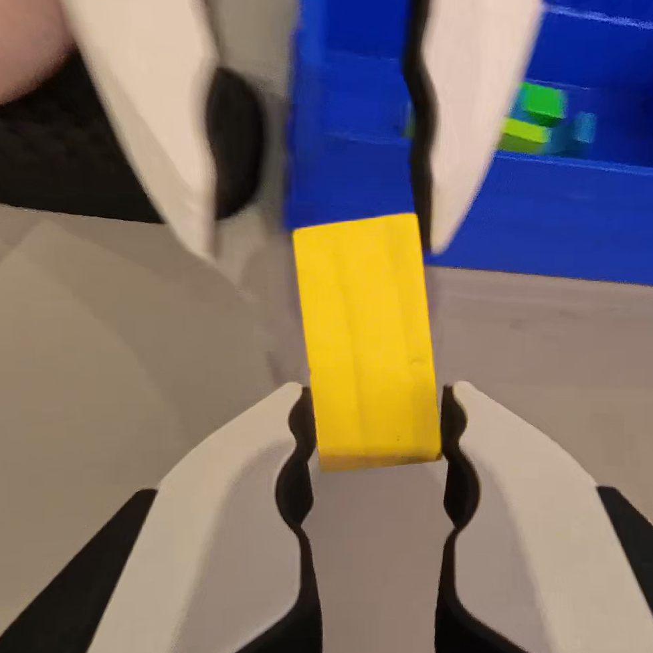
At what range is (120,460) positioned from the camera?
0.275m

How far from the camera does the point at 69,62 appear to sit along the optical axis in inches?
15.23

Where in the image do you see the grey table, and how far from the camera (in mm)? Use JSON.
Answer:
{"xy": [21, 405], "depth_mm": 287}

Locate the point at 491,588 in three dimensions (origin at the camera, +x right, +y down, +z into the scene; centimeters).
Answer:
(2.3, 3.7, 6.8)

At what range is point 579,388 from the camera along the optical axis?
1.031 feet

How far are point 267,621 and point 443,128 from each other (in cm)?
10.6

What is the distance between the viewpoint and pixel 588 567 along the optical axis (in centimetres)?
7.0

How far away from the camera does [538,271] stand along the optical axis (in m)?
0.352

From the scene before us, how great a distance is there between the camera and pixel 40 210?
1.152ft

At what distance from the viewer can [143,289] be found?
328 mm

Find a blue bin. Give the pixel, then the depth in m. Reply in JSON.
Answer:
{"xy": [646, 225], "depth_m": 0.301}

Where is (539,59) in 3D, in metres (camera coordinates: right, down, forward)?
(0.166, -0.196, 0.438)

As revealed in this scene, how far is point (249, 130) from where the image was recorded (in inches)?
14.69

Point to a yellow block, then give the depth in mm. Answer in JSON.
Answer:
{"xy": [368, 336], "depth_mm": 131}
